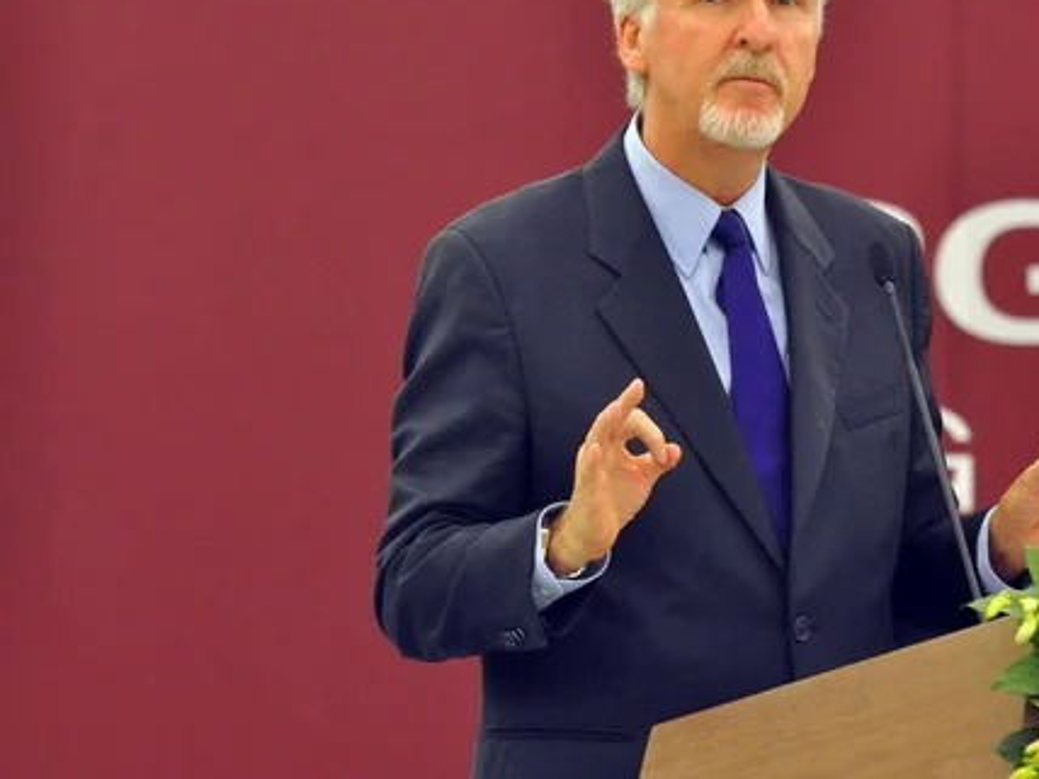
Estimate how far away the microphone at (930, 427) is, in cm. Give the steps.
Edge pixels: (878, 246), (977, 598)
Actual size parallel to the image plane ≈ 31.2 cm
Apparent size = √((977 - 878)² + (598 - 246)²) = 366 px
Focal length ≈ 9790 px
Depth = focal length × actual size / apparent size = 9790 × 31.2 / 366 = 834.6 cm
